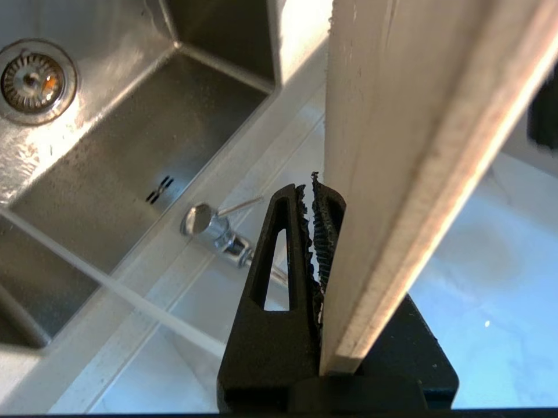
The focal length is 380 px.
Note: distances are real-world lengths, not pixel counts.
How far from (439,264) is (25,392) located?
1.927ft

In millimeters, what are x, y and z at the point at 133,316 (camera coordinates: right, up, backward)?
(-217, -159, -552)

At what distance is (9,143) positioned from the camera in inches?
19.65

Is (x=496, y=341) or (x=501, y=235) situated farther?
(x=501, y=235)

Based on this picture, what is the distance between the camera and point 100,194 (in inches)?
21.43

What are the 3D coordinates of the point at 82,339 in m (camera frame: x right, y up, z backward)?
(-0.259, -0.172, -0.488)

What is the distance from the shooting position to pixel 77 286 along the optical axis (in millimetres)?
492

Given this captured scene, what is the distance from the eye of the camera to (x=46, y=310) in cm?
47.8

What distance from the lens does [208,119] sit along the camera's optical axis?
0.60 metres

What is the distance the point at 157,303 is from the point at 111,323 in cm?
6.7

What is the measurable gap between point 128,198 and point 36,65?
20.5cm

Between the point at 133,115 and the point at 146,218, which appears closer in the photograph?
the point at 146,218

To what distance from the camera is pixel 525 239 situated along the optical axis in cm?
59.1

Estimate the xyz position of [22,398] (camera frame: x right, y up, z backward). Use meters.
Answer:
(-0.307, -0.227, -0.439)

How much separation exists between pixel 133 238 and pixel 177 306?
0.13 metres

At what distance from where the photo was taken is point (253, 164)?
2.134ft

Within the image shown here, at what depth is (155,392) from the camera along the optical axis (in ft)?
1.71

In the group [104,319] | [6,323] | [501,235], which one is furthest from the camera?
[501,235]

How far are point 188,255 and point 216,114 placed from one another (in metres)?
0.23

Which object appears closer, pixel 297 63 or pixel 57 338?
pixel 57 338

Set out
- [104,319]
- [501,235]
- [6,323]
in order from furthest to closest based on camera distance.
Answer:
[501,235]
[104,319]
[6,323]

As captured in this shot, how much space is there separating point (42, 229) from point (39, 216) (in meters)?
0.02

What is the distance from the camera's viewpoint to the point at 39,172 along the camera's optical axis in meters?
0.55
